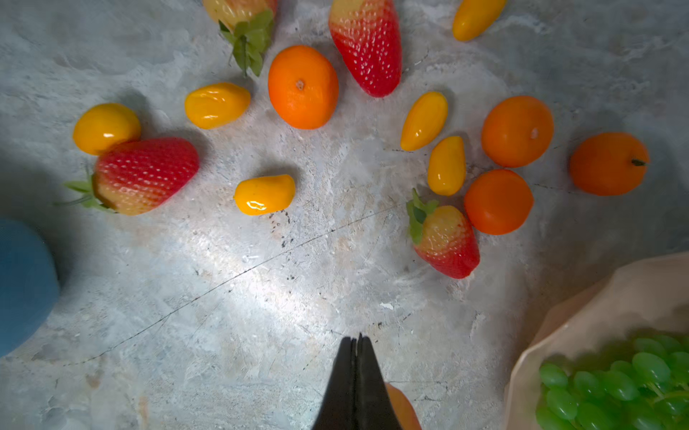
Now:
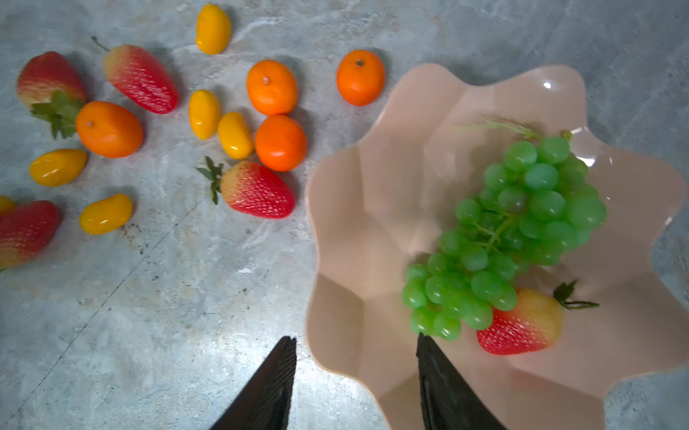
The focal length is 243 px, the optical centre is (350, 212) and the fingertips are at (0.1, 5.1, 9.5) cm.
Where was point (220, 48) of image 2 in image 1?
[472, 36]
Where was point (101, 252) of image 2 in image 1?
[236, 226]
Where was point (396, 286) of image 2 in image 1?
[529, 380]
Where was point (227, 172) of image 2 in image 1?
[432, 213]
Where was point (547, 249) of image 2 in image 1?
out of view
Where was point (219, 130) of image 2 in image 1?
[433, 151]
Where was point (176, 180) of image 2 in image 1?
[349, 180]
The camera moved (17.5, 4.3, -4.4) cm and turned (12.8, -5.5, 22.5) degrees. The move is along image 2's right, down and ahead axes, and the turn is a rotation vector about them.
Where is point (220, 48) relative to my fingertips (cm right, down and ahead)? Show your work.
In image 1: (472, 36)
Lens distortion: small
Corrected for the turn = (472, 36) rotated by (-12.8, 5.5, -22.5) degrees = (422, 70)
Parallax in x = 422 − 220 = 202 px
Pixels from centre = 422 − 350 = 72 px
Depth = (focal length × move right − pixels from centre × move ahead) ÷ parallax = (243 × 17.5 − 72 × (-4.4)) ÷ 202 = (4252.5 − (-316.8)) ÷ 202 = 4569.3 ÷ 202 = 22.6 cm
Right of the camera ≈ -12.2 cm
Down from the camera ≈ -14.3 cm
Offset = (right, down, depth) − fingertips = (-12.2, -14.3, 22.6) − (0.1, 5.1, 9.5) = (-12.3, -19.4, 13.1) cm
Between the fingers? no
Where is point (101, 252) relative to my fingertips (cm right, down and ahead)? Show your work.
In image 1: (236, 226)
Lens distortion: small
Corrected for the turn = (236, 226) rotated by (-12.8, 5.5, -22.5) degrees = (282, 319)
Parallax in x = 282 − 101 = 181 px
Pixels from centre = 282 − 350 = -68 px
Depth = (focal length × move right − pixels from centre × move ahead) ÷ parallax = (243 × 17.5 − (-68) × (-4.4)) ÷ 181 = (4252.5 − 299.2) ÷ 181 = 3953.3 ÷ 181 = 21.8 cm
Right of the camera ≈ -22.5 cm
Down from the camera ≈ 3.3 cm
Offset = (right, down, depth) − fingertips = (-22.5, 3.3, 21.8) − (0.1, 5.1, 9.5) = (-22.6, -1.8, 12.3) cm
Between the fingers? no
